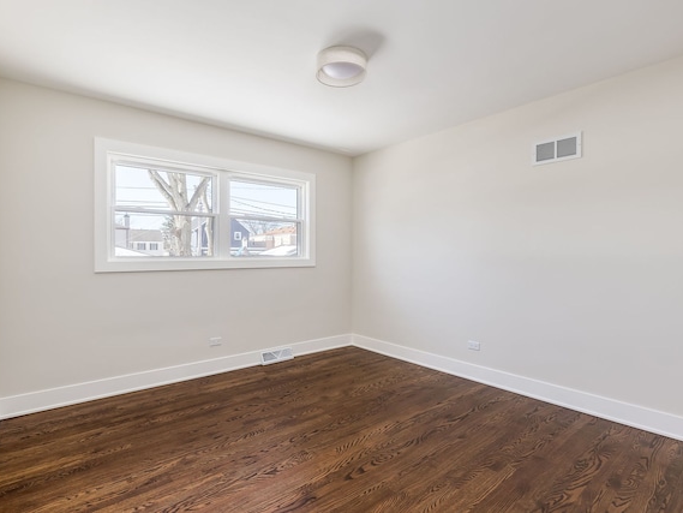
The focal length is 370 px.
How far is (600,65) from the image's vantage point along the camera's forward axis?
2680 millimetres

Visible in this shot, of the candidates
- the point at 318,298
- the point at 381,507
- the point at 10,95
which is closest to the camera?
the point at 381,507

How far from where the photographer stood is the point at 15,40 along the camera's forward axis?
2.28m

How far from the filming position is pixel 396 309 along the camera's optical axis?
4558 millimetres

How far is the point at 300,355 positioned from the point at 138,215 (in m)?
2.41

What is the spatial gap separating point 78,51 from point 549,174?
3.70 metres

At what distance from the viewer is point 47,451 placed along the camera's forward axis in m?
2.31

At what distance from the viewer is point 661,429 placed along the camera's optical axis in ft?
8.73

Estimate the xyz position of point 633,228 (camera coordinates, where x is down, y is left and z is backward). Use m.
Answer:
(-0.21, -2.17, -2.80)

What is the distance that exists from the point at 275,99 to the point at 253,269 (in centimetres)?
186

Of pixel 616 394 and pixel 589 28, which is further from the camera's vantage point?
pixel 616 394

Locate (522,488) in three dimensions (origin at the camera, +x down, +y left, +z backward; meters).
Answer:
(1.26, -0.99, -2.03)

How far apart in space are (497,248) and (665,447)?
6.08ft

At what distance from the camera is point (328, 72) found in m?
2.53

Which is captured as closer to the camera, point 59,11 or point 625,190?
point 59,11

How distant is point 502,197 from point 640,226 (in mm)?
1090

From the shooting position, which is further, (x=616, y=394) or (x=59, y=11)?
(x=616, y=394)

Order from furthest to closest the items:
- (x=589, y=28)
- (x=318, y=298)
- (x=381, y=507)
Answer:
(x=318, y=298)
(x=589, y=28)
(x=381, y=507)

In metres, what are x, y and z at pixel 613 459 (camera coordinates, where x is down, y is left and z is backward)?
(1.26, -1.69, -2.34)

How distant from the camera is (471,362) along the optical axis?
12.4ft

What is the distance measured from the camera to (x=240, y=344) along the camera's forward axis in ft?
13.3

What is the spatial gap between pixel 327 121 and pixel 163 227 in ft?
6.43

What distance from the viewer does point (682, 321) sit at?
8.53 feet
